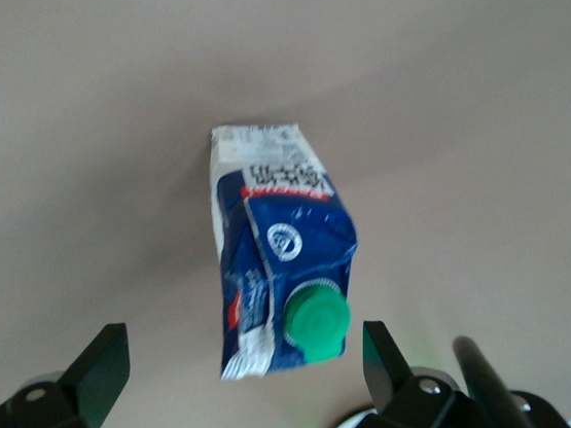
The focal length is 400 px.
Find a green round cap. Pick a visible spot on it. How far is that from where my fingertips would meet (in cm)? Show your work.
Where the fingertips would meet: pixel (245, 328), depth: about 16.4 cm
Green round cap: pixel (316, 313), depth: about 18.3 cm
Ahead = object depth - fingertip depth = 18.3 - 16.4 = 1.9 cm
Right of the fingertips: about 3.1 cm
Down from the fingertips: about 0.0 cm
Total distance = sqrt(ahead^2 + right^2 + down^2) = sqrt(1.9^2 + 3.1^2 + 0.0^2) = 3.6 cm
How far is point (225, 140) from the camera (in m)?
0.316
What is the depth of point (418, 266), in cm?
44.0
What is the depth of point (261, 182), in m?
0.227
